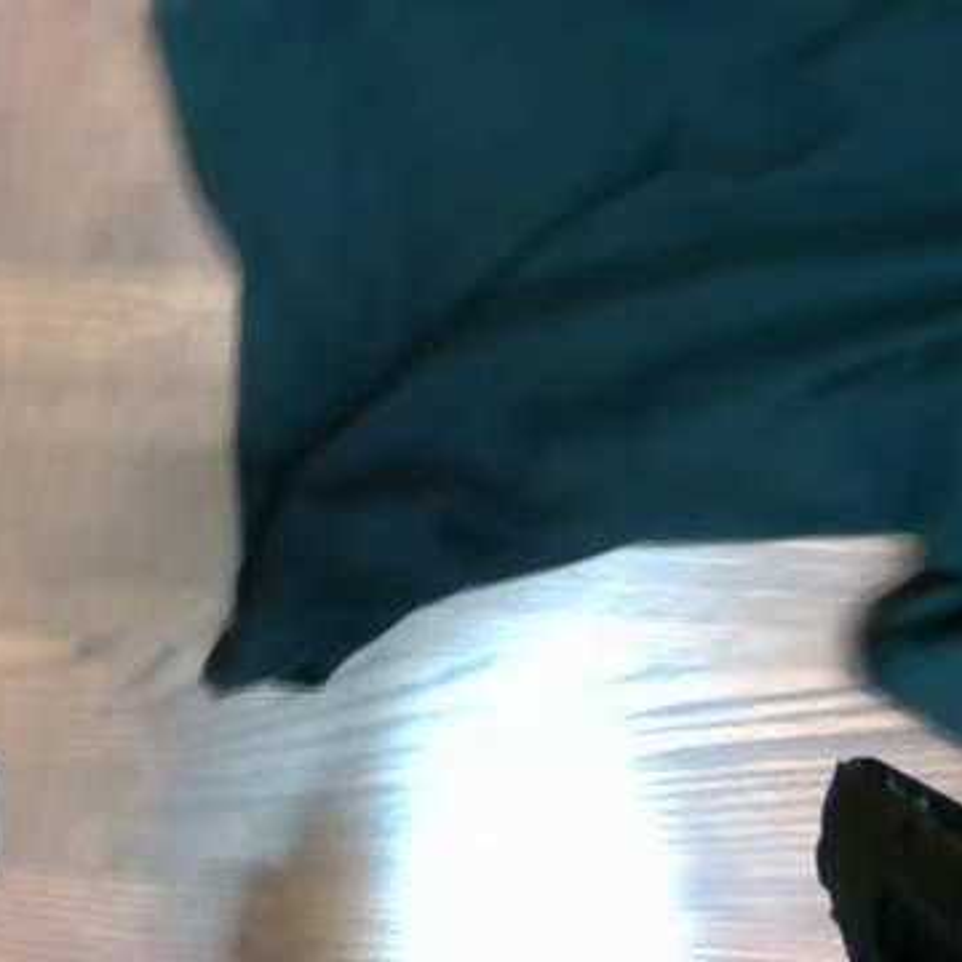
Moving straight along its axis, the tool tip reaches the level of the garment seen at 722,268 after 26.8 cm.
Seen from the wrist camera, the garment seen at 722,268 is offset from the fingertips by 12.0 cm to the right.
